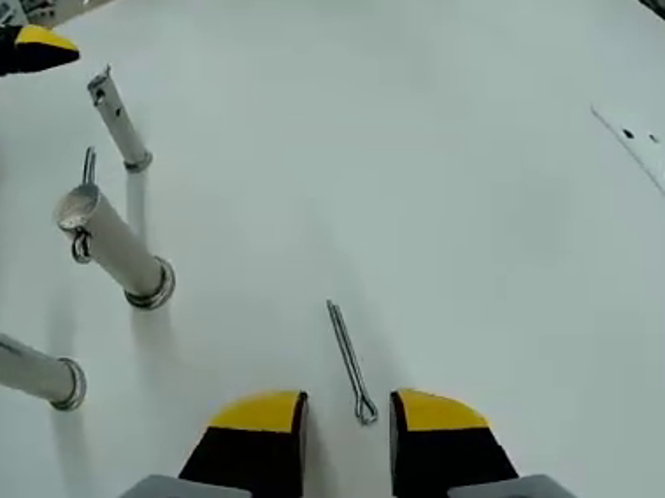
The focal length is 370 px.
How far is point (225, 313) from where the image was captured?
0.500 ft

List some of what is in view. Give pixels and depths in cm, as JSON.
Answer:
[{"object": "loose cotter pin", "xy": [346, 349], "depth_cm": 14.3}]

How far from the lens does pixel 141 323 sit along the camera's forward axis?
14.9 cm

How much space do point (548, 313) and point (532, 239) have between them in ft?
0.130

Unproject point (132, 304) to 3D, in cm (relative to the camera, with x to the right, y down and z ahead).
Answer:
(-9.1, 2.6, 15.1)

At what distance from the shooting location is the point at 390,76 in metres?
0.235

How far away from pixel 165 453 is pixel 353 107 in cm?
21.0

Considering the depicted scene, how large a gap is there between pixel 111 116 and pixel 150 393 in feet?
0.436

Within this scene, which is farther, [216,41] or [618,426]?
[216,41]

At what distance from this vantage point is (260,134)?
20.6cm

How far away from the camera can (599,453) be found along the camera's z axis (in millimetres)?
115

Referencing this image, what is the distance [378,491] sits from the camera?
0.382ft

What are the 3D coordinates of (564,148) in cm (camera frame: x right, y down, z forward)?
(15.3, -6.4, 20.4)

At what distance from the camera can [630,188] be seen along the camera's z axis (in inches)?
7.42

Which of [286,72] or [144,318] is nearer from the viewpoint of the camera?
[144,318]

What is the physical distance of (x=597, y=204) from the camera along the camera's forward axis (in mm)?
181

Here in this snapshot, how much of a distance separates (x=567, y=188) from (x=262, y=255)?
176 millimetres

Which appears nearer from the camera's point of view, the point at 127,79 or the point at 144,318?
the point at 144,318
